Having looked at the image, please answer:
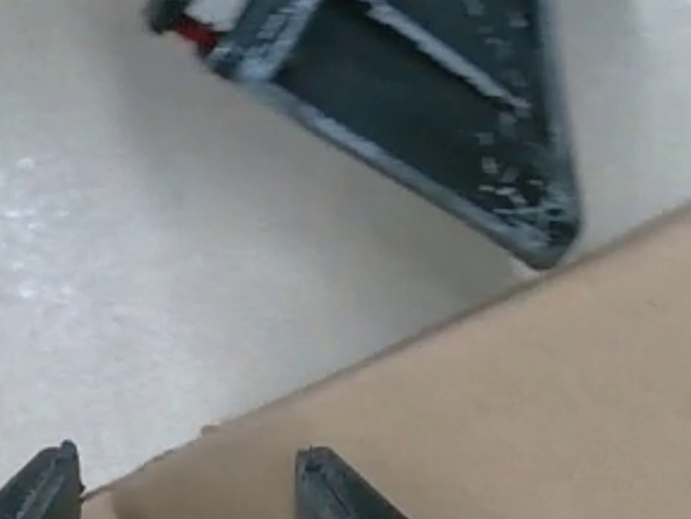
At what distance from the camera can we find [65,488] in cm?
12.2

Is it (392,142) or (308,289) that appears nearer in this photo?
(392,142)

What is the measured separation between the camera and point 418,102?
193mm

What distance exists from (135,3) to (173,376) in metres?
0.101

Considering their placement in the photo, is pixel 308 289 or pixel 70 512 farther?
pixel 308 289

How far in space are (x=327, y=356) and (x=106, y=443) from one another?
6.0cm

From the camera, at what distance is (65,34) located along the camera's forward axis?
0.278 metres

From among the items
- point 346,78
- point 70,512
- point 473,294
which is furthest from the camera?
point 473,294

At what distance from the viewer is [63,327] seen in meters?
0.266

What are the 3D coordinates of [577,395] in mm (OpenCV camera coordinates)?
(32, 19, 154)

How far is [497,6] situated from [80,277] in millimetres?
132

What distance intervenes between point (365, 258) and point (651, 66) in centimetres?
8.0

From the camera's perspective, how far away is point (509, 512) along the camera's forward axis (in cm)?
15.3

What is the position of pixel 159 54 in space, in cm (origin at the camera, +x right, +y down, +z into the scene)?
(-5.0, -5.5, 27.4)

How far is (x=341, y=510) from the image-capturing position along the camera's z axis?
0.374ft

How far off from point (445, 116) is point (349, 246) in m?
0.070

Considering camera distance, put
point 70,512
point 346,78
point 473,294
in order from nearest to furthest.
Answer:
point 70,512 < point 346,78 < point 473,294

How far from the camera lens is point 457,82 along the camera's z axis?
0.194 metres

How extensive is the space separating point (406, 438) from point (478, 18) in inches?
3.13

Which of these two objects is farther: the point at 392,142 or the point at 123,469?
the point at 123,469

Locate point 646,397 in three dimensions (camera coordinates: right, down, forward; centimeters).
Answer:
(4.1, 1.9, 15.3)

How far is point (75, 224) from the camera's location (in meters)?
0.269

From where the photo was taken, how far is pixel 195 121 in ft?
0.883
